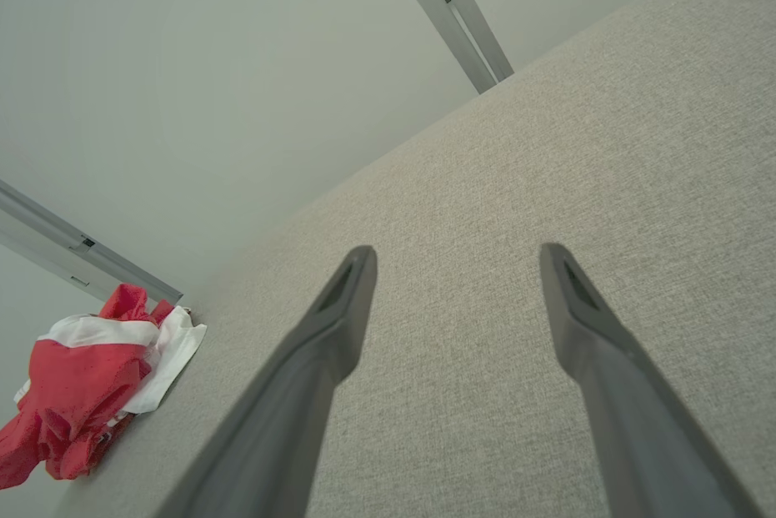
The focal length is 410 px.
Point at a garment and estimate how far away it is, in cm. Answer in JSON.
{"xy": [77, 392], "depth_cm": 37.5}
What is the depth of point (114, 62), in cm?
73.3
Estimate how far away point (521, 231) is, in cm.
25.9
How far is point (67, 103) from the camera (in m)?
0.781
